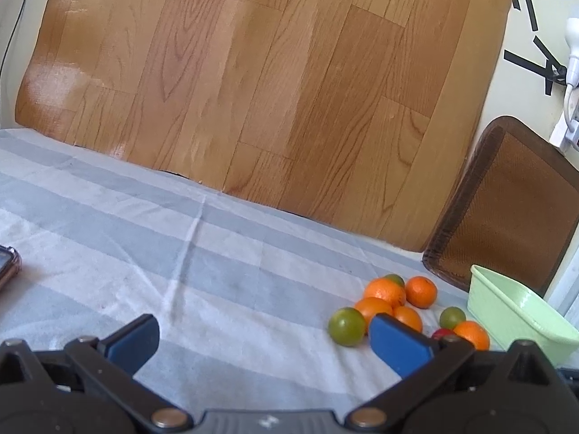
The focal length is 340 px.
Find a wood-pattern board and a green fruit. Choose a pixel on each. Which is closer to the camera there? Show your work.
Wood-pattern board: at (314, 74), depth ≈ 44.5 cm
Green fruit: at (346, 324), depth ≈ 22.5 cm
Depths: 22.5 < 44.5
Answer: green fruit
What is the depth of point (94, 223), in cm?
25.8
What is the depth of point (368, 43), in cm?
42.4
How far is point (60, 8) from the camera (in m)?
0.387
